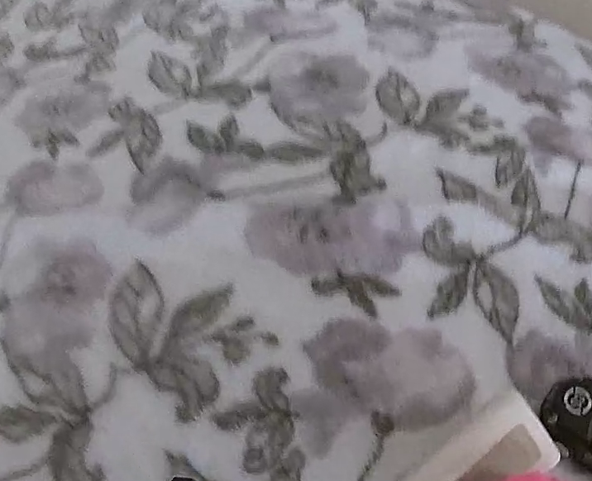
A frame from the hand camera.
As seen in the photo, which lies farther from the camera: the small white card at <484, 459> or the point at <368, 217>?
The point at <368, 217>
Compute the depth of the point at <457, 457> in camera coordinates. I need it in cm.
14.5 cm
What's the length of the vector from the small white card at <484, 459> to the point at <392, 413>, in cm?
4.7 cm
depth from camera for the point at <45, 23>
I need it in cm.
38.5 cm
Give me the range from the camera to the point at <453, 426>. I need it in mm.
180 mm
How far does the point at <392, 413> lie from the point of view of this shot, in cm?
18.5 cm
